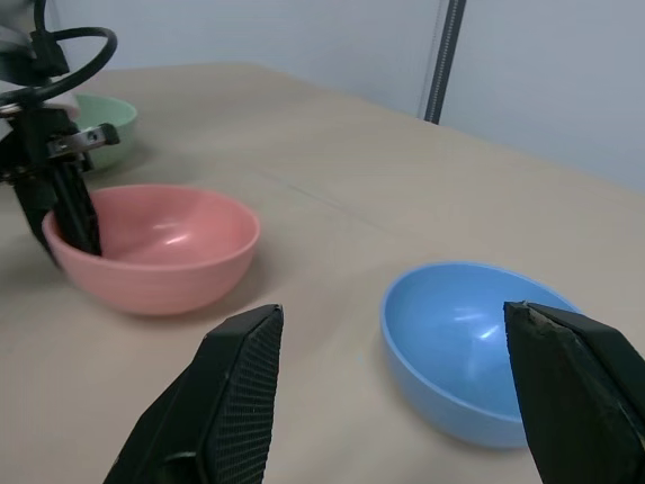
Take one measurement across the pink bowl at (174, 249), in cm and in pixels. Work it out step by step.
True size ≈ 11.8 cm
Endpoints: (52, 249), (253, 249)
Size in the image = 253 - 52 = 201 px
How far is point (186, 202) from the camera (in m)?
0.336
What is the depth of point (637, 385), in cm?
6.2
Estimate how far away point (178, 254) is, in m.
0.338
